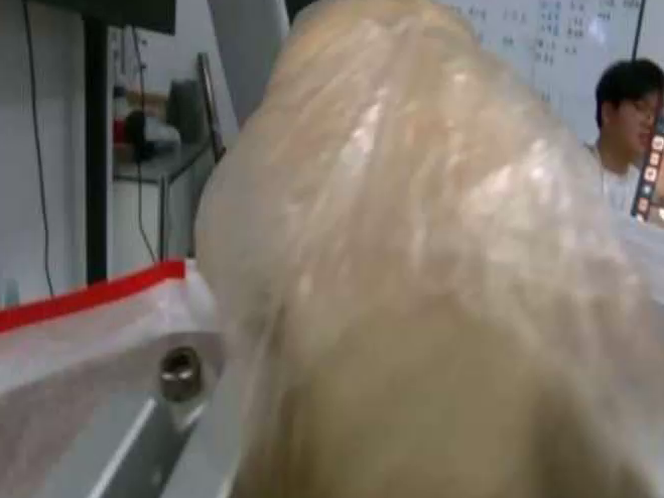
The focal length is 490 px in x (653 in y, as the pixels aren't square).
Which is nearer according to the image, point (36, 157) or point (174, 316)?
point (174, 316)

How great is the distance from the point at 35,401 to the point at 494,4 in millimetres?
2741

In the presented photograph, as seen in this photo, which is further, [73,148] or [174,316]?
[73,148]

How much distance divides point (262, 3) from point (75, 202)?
0.702 metres

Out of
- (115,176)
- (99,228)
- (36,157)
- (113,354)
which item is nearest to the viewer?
(113,354)

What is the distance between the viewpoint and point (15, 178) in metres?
1.058

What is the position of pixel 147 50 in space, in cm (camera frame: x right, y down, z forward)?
(-99.9, -80.7, 265.6)

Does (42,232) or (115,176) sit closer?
(42,232)

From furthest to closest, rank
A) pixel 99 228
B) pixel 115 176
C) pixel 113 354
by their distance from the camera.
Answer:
pixel 115 176 > pixel 99 228 > pixel 113 354

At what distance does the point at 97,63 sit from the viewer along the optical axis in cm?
127.9

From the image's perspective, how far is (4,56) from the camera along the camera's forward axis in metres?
0.982

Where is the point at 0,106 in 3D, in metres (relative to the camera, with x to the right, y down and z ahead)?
(-0.666, -0.215, 0.986)

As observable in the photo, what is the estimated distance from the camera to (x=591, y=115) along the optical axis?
278.3 centimetres

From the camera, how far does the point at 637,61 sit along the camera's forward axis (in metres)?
1.903

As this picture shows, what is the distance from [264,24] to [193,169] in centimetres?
87.4

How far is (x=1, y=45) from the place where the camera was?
96.8 cm

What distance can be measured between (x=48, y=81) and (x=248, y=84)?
28.15 inches

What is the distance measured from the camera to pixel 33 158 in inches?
44.39

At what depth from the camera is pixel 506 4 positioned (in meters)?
2.570

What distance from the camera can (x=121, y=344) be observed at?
0.747 ft

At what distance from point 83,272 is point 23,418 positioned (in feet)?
4.364

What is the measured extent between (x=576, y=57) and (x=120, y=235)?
242.7 centimetres

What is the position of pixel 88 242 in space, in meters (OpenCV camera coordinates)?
(-0.675, -0.015, 1.367)
